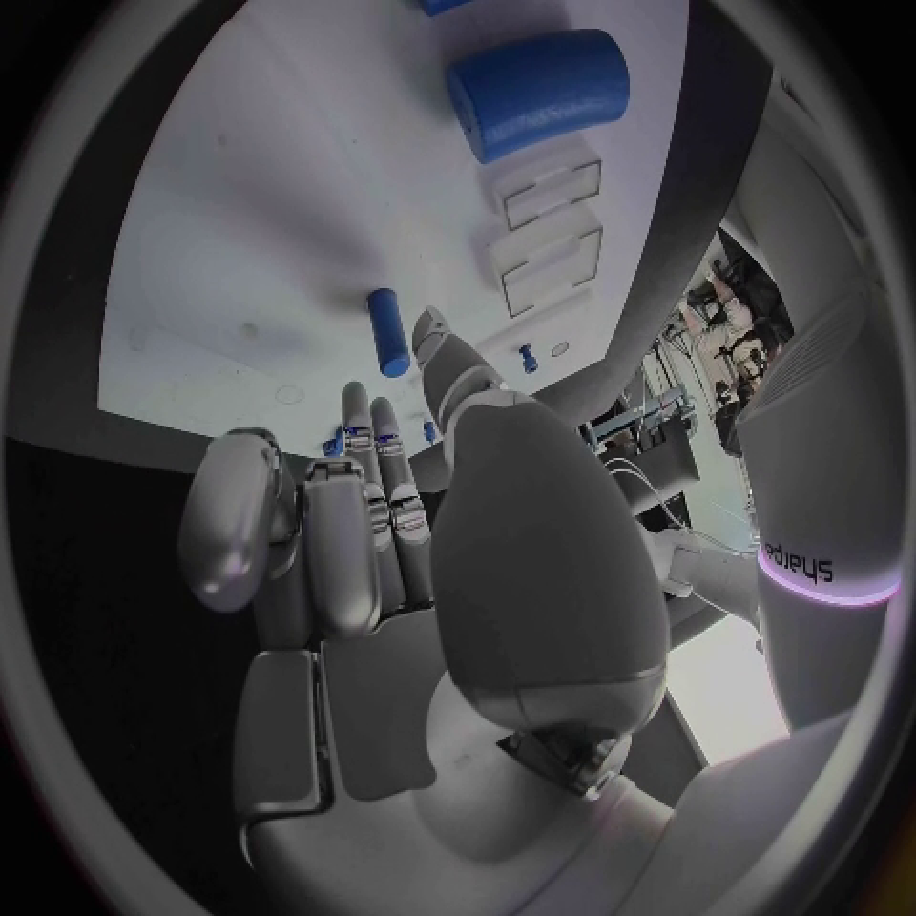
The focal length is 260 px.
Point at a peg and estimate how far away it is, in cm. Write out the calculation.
Pixel: (390, 331)
Opposite edges: (379, 288), (397, 376)
Apparent size = sqrt((397 - 379)**2 + (376 - 288)**2) = 90 px
Actual size ~ 4.5 cm
Distance from the camera = focal length * actual size / apparent size = 260 * 4.5 / 90 = 13.0 cm
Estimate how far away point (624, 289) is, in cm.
19.8
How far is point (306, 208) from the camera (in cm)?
8.0
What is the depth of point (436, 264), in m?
0.13
